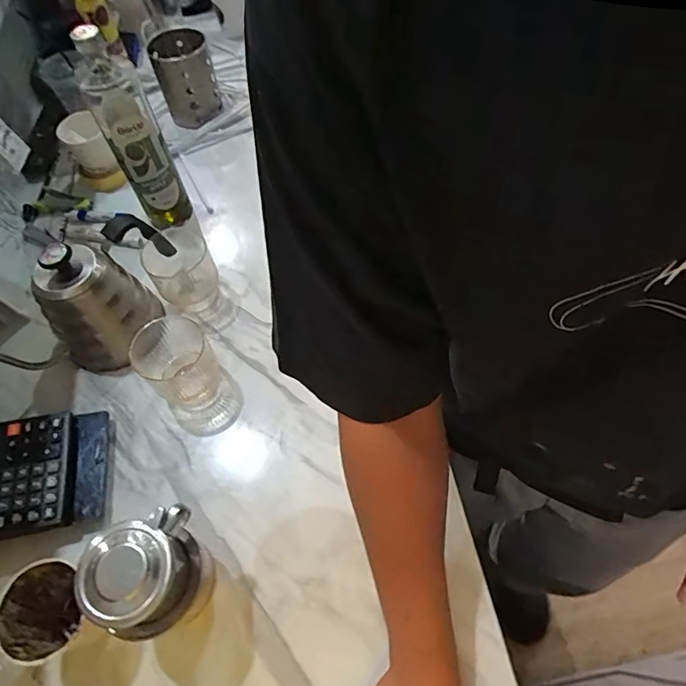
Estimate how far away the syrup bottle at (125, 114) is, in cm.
64.9
